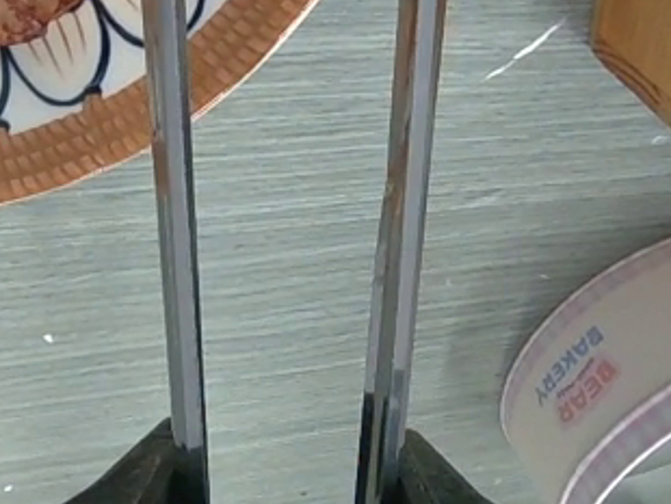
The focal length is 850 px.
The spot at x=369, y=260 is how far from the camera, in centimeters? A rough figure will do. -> 27 cm
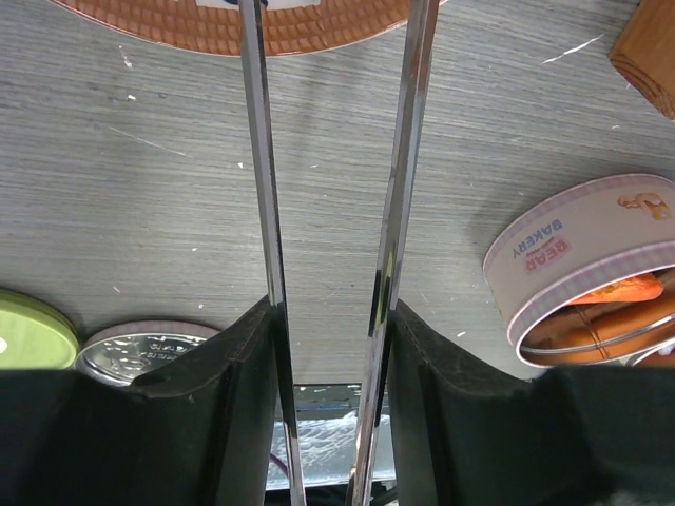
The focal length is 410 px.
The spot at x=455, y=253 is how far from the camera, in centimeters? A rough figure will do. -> 29 cm
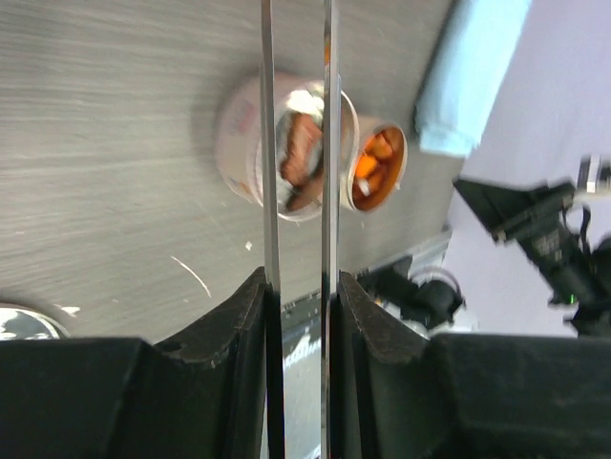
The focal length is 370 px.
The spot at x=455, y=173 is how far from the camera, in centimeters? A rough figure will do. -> 82 cm
